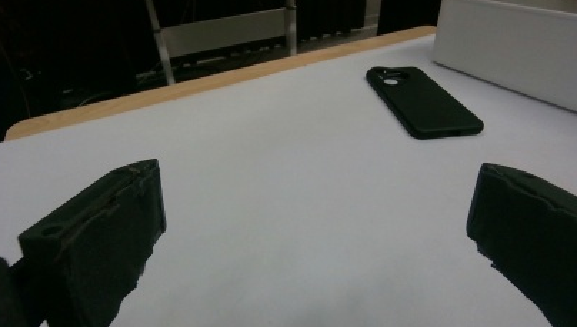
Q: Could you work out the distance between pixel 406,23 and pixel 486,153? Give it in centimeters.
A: 130.2 cm
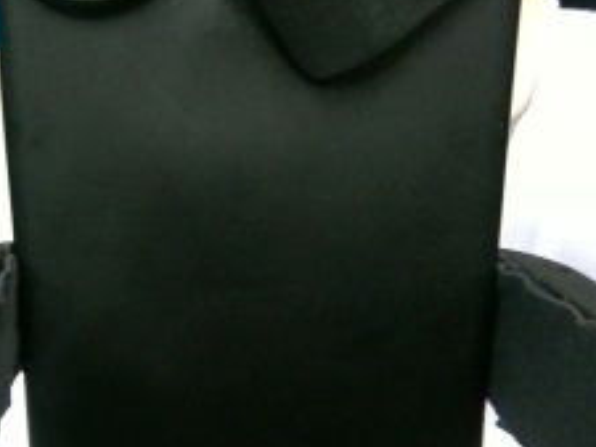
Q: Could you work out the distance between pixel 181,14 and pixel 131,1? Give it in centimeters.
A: 0.8 cm
